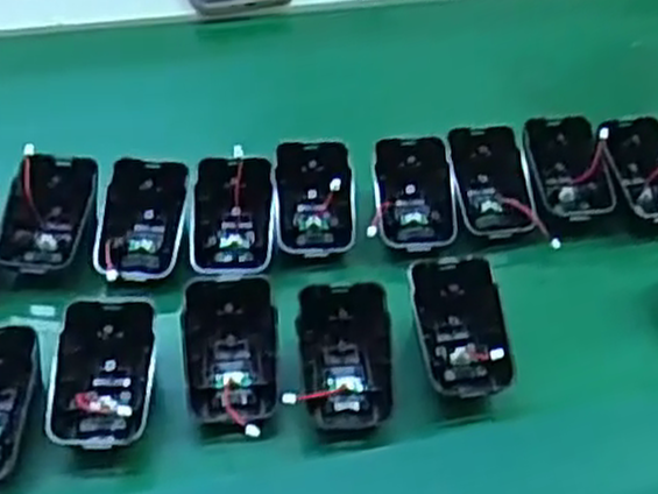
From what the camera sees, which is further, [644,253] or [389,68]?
[389,68]

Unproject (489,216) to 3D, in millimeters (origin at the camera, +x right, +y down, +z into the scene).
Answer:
(96, -18, 545)

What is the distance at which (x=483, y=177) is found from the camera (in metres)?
0.553

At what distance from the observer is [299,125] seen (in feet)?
2.416

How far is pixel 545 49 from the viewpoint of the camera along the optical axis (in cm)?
71.1

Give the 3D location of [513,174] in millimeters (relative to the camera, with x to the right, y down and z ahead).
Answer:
(110, -43, 545)

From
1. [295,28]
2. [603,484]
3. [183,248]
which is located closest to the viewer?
[603,484]

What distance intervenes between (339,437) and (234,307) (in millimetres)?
80

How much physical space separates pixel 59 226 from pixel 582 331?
0.294m

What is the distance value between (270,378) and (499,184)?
19.5 centimetres

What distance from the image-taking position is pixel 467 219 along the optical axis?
0.527 meters

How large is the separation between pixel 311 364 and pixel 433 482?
0.269 feet

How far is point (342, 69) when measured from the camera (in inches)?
28.75

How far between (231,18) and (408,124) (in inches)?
6.37

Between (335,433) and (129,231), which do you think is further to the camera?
(129,231)

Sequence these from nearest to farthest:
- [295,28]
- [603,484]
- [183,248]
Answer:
[603,484], [183,248], [295,28]

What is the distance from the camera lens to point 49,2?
724mm

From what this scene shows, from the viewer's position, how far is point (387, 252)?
1.713ft

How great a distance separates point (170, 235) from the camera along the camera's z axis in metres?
0.508

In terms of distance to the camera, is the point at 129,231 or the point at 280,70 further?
the point at 280,70

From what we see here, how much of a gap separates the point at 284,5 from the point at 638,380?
1.351ft

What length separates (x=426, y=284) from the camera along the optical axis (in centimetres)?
46.4

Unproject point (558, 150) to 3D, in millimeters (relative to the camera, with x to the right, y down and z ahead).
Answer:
(141, -59, 562)
